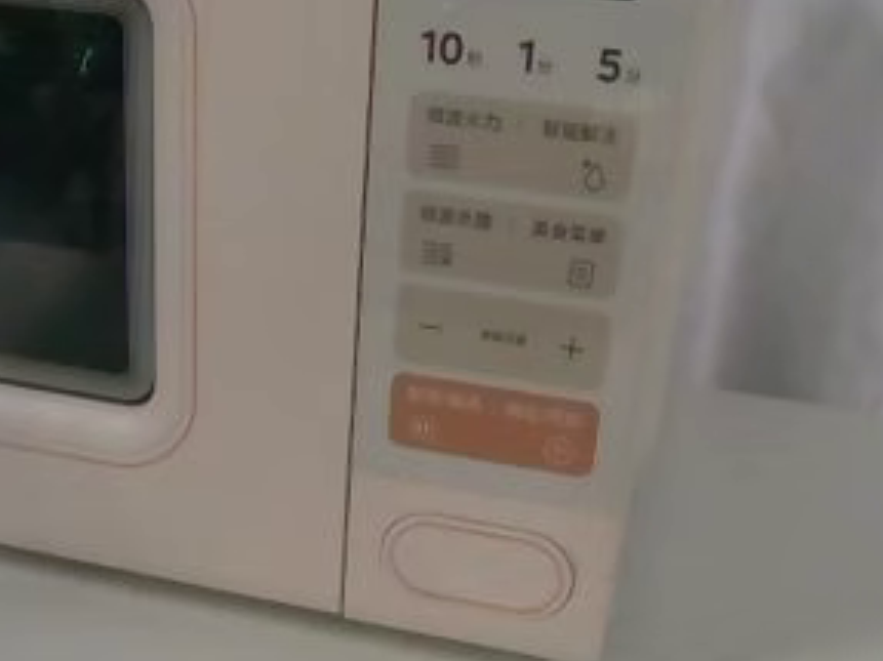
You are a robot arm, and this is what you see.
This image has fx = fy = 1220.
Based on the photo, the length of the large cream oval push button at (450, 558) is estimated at 2 inches.
